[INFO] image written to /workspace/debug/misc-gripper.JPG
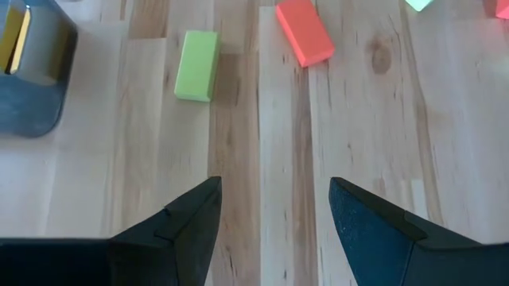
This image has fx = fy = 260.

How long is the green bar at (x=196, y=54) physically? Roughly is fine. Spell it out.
six centimetres

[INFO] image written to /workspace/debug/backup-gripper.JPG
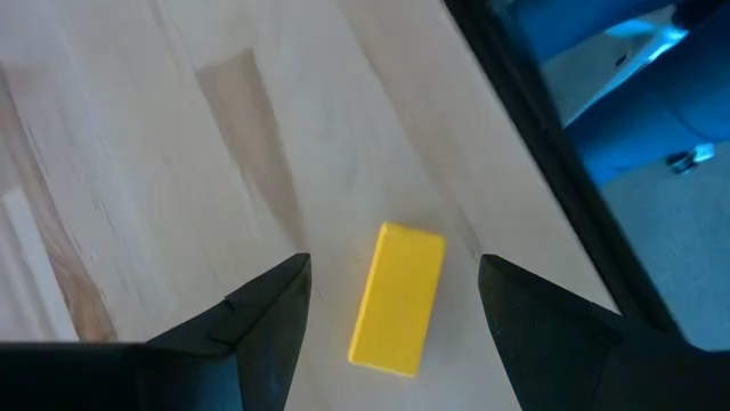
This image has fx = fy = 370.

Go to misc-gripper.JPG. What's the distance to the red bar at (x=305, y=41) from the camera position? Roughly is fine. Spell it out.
twenty-two centimetres

